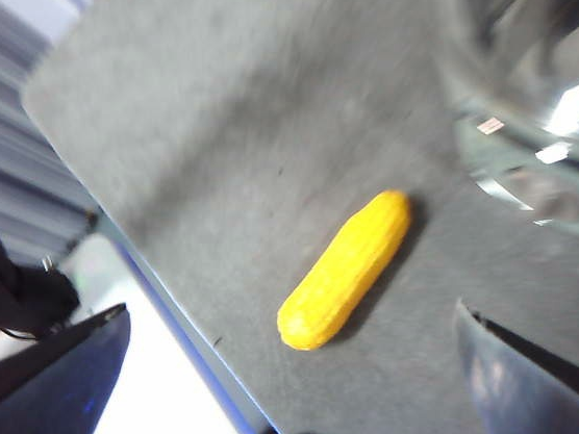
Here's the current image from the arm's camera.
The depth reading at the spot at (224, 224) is 17 in.
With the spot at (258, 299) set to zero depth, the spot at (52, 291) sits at 4 in.
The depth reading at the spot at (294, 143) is 17 in.
